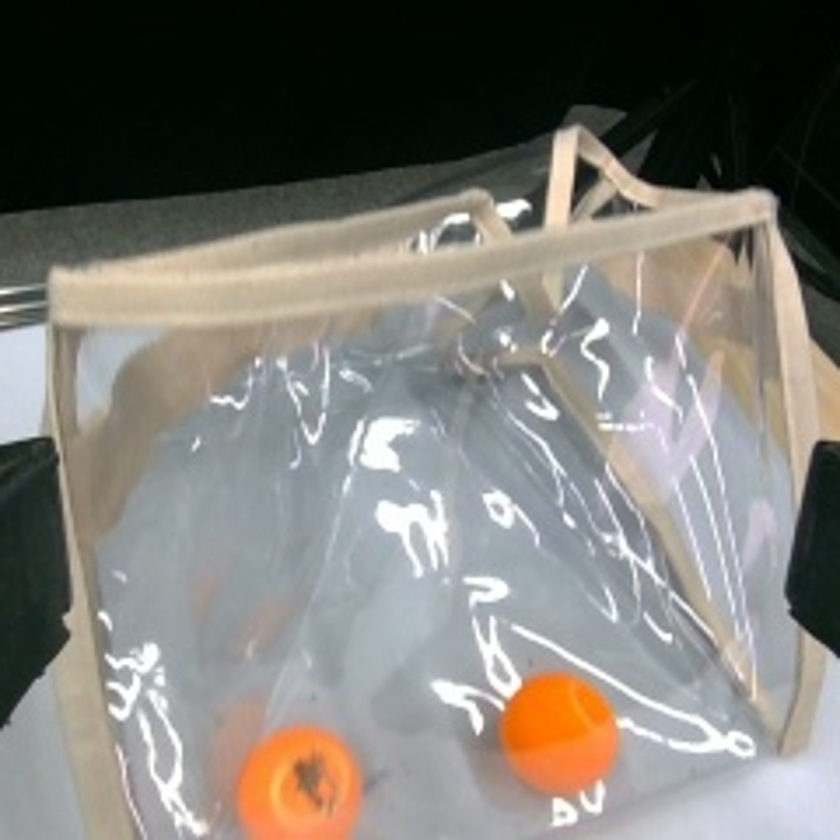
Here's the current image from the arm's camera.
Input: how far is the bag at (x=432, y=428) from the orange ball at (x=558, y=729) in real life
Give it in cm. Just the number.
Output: 15.1
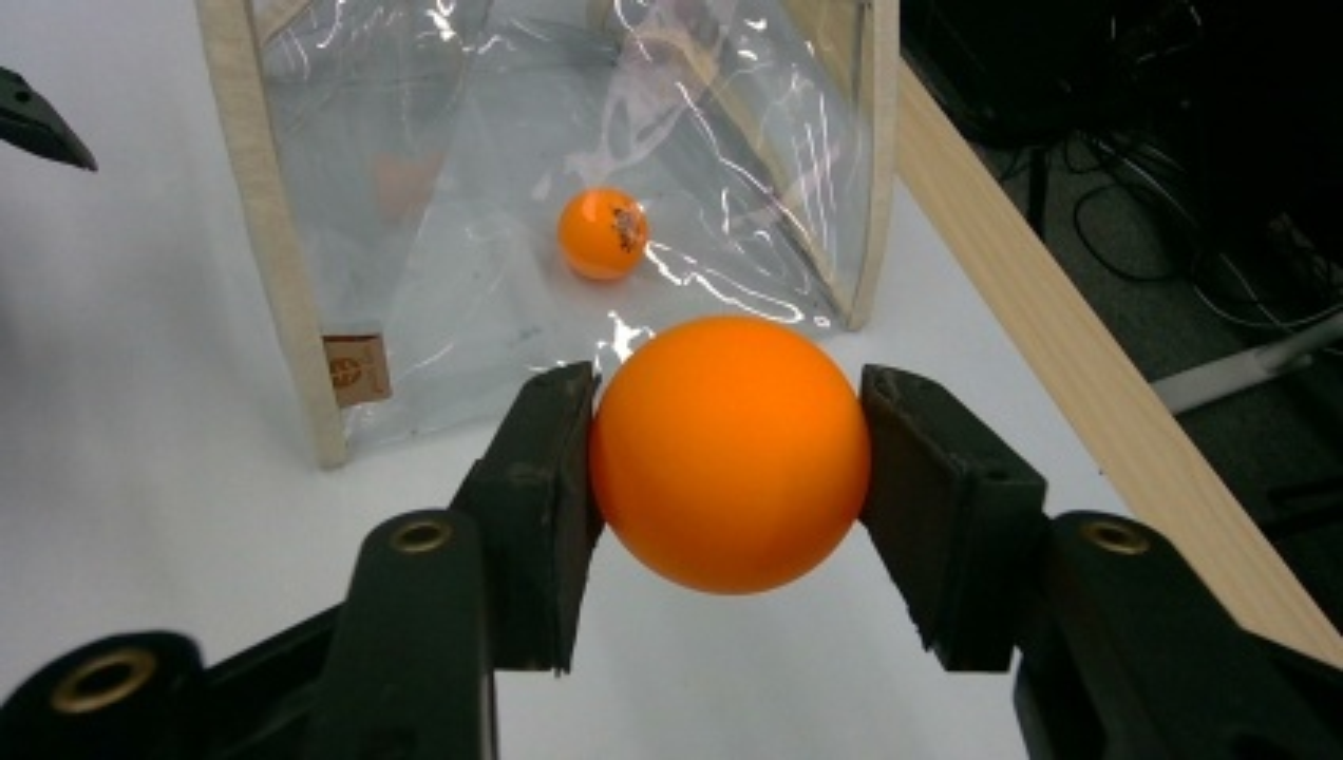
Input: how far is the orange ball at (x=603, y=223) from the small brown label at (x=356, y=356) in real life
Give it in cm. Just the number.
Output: 11.8
